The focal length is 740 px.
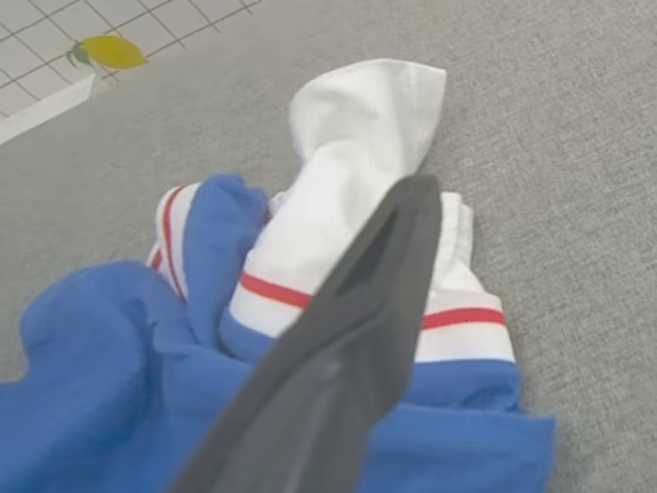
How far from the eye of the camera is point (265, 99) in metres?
0.374

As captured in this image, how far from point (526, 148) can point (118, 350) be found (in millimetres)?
152

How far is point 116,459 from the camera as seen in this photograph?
0.266m

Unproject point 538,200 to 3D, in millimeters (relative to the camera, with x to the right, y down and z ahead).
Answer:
(70, -14, 247)

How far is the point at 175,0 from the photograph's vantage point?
3.179 feet

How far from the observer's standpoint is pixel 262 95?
0.377 metres

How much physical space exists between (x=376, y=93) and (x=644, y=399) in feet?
0.437

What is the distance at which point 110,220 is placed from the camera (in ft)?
1.233

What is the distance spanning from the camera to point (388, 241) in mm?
96

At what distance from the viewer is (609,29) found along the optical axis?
27.5cm

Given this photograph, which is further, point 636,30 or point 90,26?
point 90,26

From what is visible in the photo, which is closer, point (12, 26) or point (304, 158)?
point (304, 158)

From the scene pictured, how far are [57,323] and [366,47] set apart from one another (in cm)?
16.9

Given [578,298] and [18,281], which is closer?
[578,298]

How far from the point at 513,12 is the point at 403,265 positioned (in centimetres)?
25.4

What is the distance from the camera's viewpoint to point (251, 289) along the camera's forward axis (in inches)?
9.65

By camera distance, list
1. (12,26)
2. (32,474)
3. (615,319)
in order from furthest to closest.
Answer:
(12,26) > (32,474) > (615,319)

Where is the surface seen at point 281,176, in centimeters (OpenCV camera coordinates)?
(-1.8, -2.9, 32.6)

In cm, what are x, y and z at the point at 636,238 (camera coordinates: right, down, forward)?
(9.4, -0.1, 21.9)

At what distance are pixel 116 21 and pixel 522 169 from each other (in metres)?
0.837

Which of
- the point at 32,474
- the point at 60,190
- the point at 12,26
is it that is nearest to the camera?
the point at 32,474

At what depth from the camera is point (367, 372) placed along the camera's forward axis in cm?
8.5

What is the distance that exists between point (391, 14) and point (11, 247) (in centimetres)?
21.1
